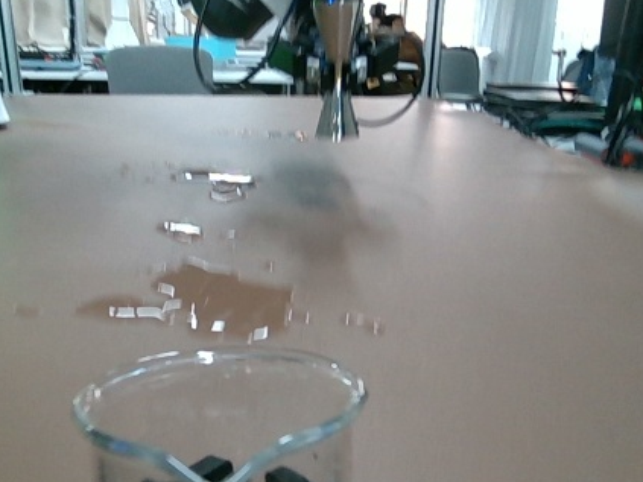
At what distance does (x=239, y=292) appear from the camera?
404 mm

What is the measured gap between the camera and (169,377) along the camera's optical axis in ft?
0.42

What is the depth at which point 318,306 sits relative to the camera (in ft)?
1.27

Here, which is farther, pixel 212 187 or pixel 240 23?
pixel 212 187

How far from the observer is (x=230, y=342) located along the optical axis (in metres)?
0.34

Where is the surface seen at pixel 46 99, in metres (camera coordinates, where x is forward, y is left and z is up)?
(1.473, 0.707, 0.364)

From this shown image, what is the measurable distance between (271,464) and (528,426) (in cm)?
21.0

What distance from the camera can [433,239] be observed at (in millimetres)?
527

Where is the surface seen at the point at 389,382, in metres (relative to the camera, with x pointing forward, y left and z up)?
(0.306, -0.035, -0.073)

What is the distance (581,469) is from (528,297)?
7.00 inches

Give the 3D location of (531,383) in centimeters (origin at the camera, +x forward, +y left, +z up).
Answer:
(31.0, -10.9, -7.4)

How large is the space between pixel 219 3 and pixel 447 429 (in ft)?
1.70

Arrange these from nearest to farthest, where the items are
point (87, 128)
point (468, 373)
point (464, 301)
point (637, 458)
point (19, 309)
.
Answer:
1. point (637, 458)
2. point (468, 373)
3. point (19, 309)
4. point (464, 301)
5. point (87, 128)

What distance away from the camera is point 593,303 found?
0.41 m

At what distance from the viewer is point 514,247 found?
20.16 inches

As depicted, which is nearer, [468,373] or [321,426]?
[321,426]

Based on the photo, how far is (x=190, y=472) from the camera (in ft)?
0.33

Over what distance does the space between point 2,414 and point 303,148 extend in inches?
28.07

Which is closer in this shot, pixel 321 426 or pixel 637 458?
pixel 321 426

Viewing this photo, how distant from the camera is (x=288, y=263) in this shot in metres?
0.46

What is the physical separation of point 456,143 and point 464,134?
0.349ft

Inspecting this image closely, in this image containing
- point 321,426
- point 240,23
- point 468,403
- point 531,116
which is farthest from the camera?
point 531,116

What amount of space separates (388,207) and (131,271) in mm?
290
